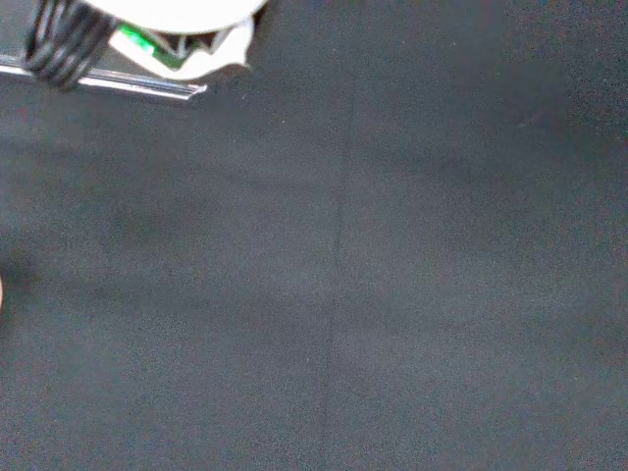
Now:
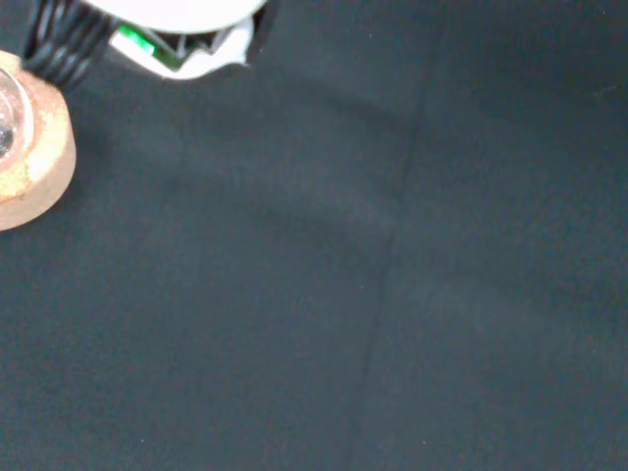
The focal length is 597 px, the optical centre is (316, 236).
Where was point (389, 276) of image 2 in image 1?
[335, 343]
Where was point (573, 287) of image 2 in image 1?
[537, 315]
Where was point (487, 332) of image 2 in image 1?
[451, 380]
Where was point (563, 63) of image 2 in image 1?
[481, 104]
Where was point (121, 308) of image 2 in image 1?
[54, 432]
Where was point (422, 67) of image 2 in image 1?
[339, 137]
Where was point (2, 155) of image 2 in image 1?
out of view
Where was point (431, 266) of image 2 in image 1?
[379, 324]
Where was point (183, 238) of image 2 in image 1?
[113, 349]
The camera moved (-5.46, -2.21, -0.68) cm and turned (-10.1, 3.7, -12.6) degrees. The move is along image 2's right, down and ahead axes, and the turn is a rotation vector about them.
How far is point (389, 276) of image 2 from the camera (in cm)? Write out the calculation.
Match in image 1: (335, 343)
Lens distortion: small
Without the rotation = (335, 343) rotated by (10.1, -3.7, 12.6) degrees = (285, 235)
Parallax in x = 285 - 389 = -104 px
Pixels from centre = 285 - 316 = -31 px
Depth = (focal length * move right - pixels from centre * move ahead) / parallax = (597 * (-5.46) - (-31) * (-0.68)) / (-104) = (-3259.62 - 21.08) / (-104) = -3280.7 / (-104) = 31.5 cm
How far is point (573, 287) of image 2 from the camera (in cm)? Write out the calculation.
Match in image 1: (537, 315)
Lens distortion: small
Without the rotation = (537, 315) rotated by (10.1, -3.7, 12.6) degrees = (481, 250)
Parallax in x = 481 - 573 = -92 px
Pixels from centre = 481 - 316 = 165 px
Depth = (focal length * move right - pixels from centre * move ahead) / parallax = (597 * (-5.46) - 165 * (-0.68)) / (-92) = (-3259.62 - (-112.2)) / (-92) = -3147.42 / (-92) = 34.2 cm
